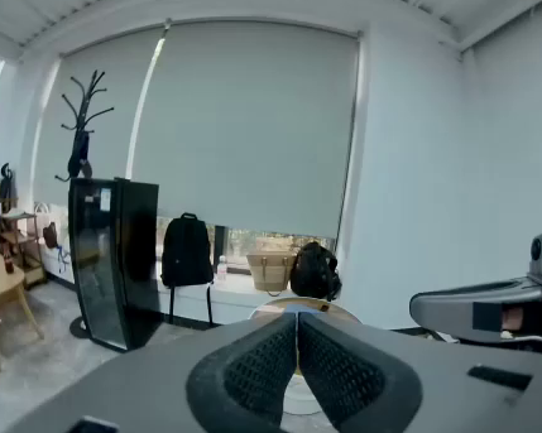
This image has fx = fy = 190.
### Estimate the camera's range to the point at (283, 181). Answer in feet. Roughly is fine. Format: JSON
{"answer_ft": 5}

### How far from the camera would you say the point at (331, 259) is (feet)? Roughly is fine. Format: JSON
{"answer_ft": 4}

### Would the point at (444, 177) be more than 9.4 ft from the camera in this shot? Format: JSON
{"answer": false}

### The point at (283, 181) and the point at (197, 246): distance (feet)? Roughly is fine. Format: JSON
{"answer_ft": 3}

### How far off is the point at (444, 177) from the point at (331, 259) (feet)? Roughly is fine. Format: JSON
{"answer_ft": 4}

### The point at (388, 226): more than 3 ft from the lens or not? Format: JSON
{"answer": true}

